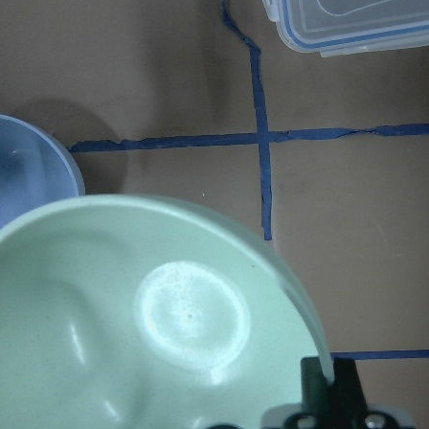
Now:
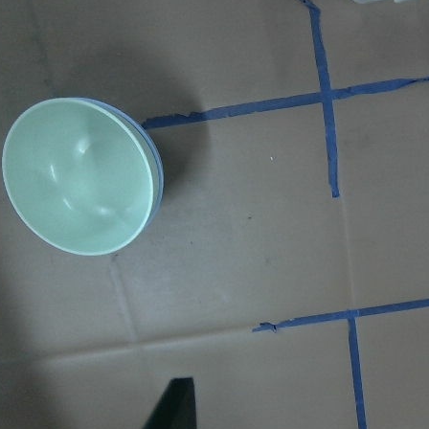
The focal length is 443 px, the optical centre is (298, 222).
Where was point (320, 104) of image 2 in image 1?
[256, 145]
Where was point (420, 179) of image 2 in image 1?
[356, 231]
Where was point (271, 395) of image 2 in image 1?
hidden
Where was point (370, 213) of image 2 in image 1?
[302, 260]
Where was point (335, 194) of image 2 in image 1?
[268, 238]
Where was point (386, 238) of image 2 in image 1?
[317, 287]
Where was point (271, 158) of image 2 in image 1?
[202, 194]
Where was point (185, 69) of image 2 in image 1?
[118, 96]
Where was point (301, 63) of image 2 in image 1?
[238, 102]
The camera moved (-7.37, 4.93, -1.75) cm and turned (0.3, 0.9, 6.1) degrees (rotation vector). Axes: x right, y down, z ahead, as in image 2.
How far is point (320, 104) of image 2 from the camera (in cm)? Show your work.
Match in image 1: (256, 145)
Lens distortion: small
Without the rotation = (256, 145) rotated by (-0.3, -0.9, -6.1) degrees = (241, 153)
Parallax in x = 241 - 320 = -79 px
Pixels from centre = 241 - 298 = -57 px
Depth = (focal length · move right - pixels from centre · move ahead) / parallax = (443 · (-7.37) - (-57) · (-1.75)) / (-79) = (-3264.91 - 99.75) / (-79) = -3364.66 / (-79) = 42.6 cm
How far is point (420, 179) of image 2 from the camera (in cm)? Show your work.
Match in image 1: (356, 231)
Lens distortion: small
Without the rotation = (356, 231) rotated by (-0.3, -0.9, -6.1) degrees = (350, 227)
Parallax in x = 350 - 420 = -70 px
Pixels from centre = 350 - 298 = 52 px
Depth = (focal length · move right - pixels from centre · move ahead) / parallax = (443 · (-7.37) - 52 · (-1.75)) / (-70) = (-3264.91 - (-91)) / (-70) = -3173.91 / (-70) = 45.3 cm
